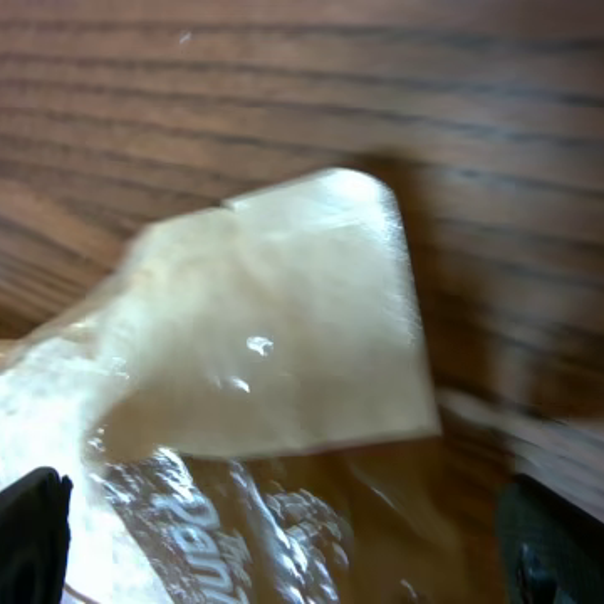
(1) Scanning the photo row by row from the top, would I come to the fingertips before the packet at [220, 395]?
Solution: no
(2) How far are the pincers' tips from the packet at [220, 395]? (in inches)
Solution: approximately 1.5 inches
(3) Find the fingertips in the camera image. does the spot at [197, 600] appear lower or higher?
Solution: lower
